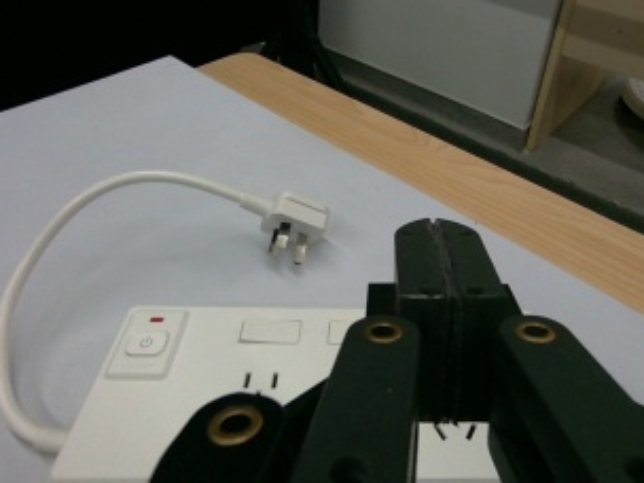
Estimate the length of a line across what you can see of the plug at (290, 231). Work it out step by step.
Physical size ≈ 3.5 cm
Endpoints: (281, 251), (306, 200)
Apparent size = √((306 − 281)² + (251 − 200)²) = 57 px
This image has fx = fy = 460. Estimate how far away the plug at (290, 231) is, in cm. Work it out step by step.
Distance from the camera = focal length × physical size / apparent size = 460 × 3.5 / 57 = 28.2 cm
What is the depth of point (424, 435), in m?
0.197
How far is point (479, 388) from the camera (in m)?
0.080
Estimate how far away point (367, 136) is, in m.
0.448
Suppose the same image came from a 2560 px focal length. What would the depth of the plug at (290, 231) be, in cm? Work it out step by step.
Distance from the camera = focal length × physical size / apparent size = 2560 × 3.5 / 57 = 157.2 cm
